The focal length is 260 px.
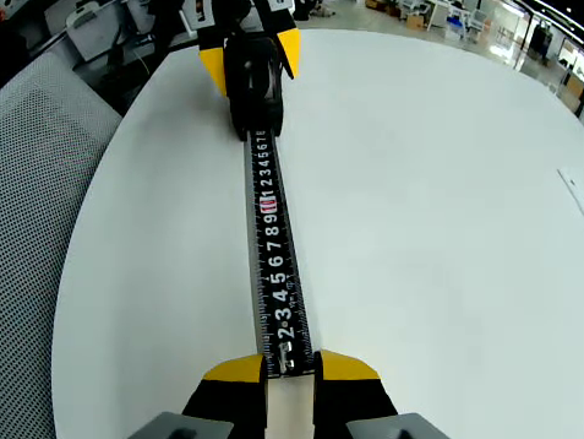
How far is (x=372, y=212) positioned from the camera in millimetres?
169

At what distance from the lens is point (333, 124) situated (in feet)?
0.727

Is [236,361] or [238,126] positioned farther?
[238,126]

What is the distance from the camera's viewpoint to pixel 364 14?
103.31 inches

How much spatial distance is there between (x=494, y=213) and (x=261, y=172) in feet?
0.617

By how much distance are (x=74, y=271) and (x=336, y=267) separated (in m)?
0.203

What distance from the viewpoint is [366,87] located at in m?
0.259

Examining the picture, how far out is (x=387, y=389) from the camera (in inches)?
4.30

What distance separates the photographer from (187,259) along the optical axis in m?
0.157

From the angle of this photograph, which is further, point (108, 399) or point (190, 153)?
point (190, 153)

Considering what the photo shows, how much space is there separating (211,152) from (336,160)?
0.345ft

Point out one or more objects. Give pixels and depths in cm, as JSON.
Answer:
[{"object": "numbered blade", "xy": [273, 259], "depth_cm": 14.4}, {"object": "tape measure", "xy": [254, 75], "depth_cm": 18.6}]

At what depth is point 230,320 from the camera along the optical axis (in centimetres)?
13.5

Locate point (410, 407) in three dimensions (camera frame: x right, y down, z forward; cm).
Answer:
(6.4, 10.1, 10.1)

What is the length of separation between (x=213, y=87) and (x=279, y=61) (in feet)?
0.392

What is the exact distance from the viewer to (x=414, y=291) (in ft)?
0.452

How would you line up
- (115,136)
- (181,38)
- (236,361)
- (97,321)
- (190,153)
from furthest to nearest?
(181,38) > (115,136) > (190,153) > (97,321) > (236,361)

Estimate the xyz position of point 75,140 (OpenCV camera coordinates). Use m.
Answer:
(-0.260, -0.097, 0.220)
